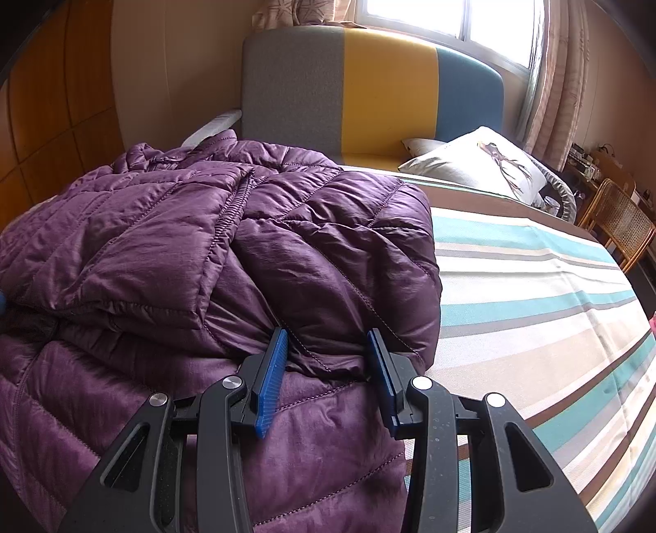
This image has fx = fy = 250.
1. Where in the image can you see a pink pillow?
Not in view.
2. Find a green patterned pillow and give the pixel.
Not in view.
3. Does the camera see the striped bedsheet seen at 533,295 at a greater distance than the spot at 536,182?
No.
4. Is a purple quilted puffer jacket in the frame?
Yes.
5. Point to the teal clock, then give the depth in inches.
Not in frame.
